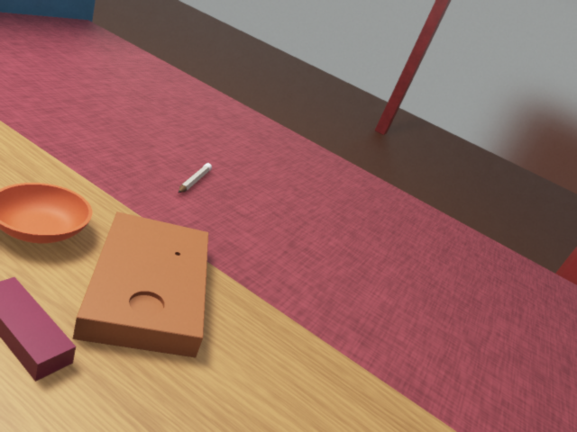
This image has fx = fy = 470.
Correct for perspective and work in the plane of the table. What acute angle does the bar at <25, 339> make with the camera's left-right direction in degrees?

37 degrees

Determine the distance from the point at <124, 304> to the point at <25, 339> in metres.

0.07 m

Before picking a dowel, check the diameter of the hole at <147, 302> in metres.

0.03 m

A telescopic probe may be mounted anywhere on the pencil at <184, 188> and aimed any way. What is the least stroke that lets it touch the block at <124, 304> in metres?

0.09 m

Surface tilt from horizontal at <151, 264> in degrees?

0 degrees

